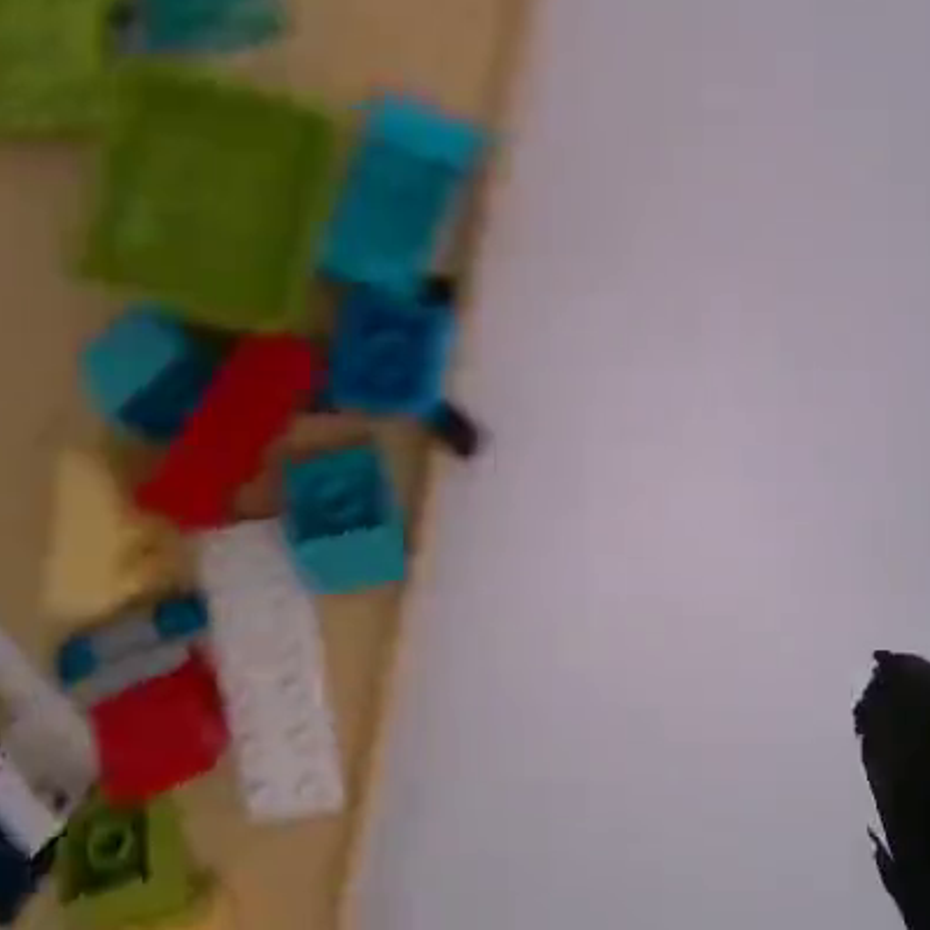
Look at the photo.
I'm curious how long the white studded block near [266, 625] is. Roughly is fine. 98 millimetres.
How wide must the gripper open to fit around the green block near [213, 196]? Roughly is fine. Looks like 63 millimetres.
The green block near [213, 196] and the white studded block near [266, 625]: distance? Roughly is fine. About 134 millimetres apart.
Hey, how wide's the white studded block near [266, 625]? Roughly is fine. About 33 millimetres.
